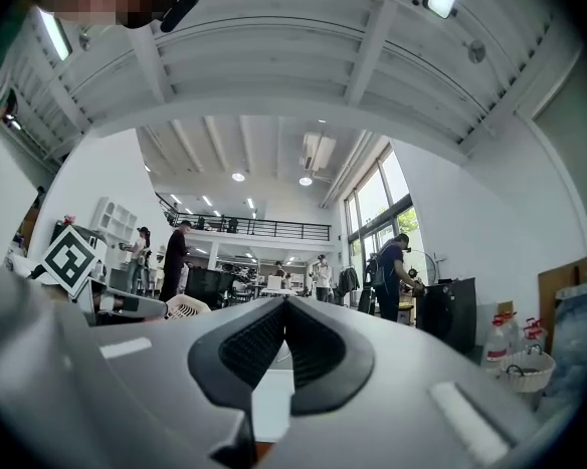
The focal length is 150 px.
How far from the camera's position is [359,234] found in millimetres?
4872

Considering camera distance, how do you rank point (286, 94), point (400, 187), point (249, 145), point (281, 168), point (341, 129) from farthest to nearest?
point (281, 168), point (249, 145), point (341, 129), point (400, 187), point (286, 94)

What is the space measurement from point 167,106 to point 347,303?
244.15 inches

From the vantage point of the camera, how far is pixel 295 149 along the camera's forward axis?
5412mm

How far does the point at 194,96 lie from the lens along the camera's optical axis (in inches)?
37.01

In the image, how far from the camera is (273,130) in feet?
15.477

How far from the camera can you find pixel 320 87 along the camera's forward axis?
1.092 meters

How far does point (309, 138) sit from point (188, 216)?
21.265ft

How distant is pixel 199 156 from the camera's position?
5.706 m

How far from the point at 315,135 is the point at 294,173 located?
261.9cm

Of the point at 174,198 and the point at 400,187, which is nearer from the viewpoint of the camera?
the point at 400,187

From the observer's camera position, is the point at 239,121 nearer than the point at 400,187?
No

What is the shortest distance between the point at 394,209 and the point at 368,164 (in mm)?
1867

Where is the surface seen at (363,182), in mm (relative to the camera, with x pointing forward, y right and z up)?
(4906, 2475, 1803)

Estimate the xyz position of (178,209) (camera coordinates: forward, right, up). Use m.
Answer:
(6.464, -5.826, 1.187)

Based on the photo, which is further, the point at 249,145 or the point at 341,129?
the point at 249,145

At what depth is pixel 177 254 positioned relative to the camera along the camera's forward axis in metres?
2.101

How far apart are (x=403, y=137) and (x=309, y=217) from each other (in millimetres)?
5779

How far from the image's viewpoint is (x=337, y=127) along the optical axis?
13.779 feet

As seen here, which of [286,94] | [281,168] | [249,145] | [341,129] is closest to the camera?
[286,94]

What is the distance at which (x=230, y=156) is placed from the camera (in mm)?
5879

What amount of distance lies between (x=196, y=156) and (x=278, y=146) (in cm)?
395.8

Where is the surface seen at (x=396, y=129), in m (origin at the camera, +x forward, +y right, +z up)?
(1.204, 1.096, 1.074)
